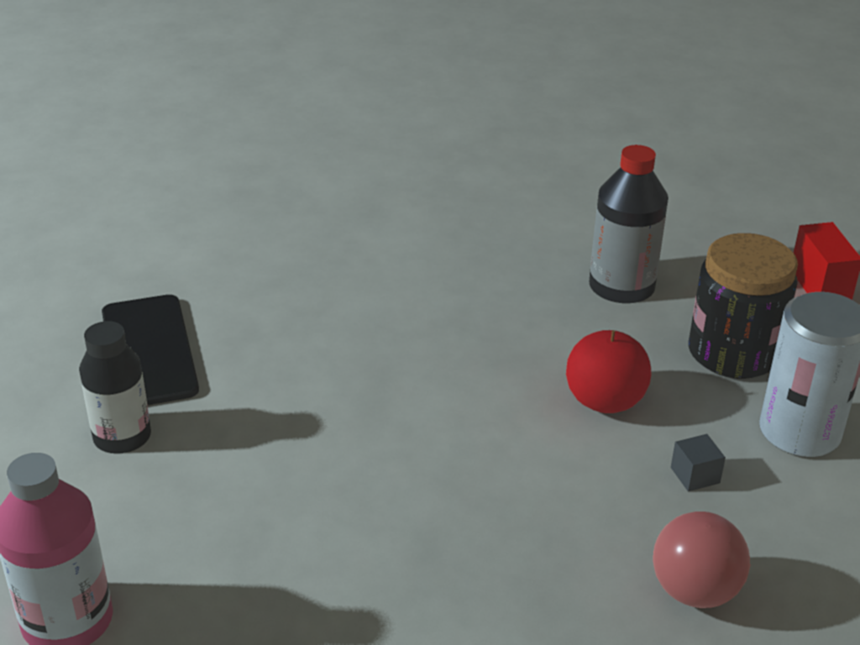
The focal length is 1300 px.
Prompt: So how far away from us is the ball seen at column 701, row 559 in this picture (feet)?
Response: approximately 2.9ft

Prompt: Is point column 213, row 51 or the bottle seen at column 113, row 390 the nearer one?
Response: the bottle seen at column 113, row 390

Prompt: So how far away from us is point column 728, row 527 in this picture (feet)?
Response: approximately 2.9ft

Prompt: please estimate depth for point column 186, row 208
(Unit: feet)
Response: approximately 4.3ft

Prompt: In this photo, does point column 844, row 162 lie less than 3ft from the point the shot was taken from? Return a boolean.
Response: false

